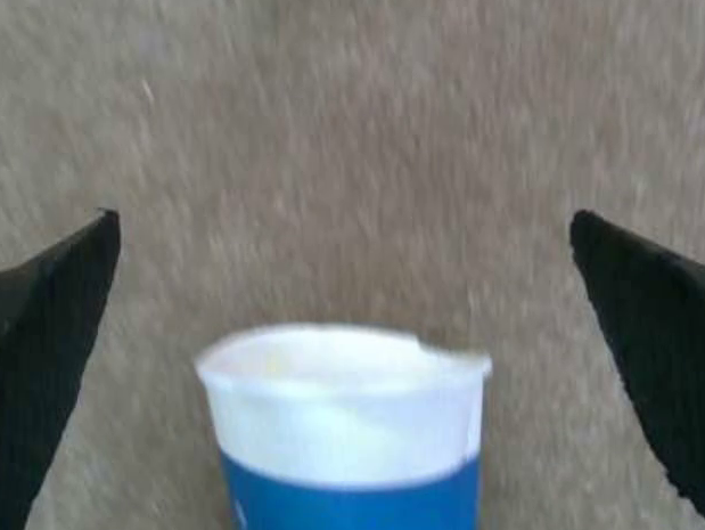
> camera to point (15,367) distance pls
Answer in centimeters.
8.0
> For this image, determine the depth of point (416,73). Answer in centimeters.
23.3
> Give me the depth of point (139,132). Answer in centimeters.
23.5
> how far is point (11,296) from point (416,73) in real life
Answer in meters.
0.181
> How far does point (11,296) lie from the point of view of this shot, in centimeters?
8.5
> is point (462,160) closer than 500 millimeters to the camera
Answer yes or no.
yes
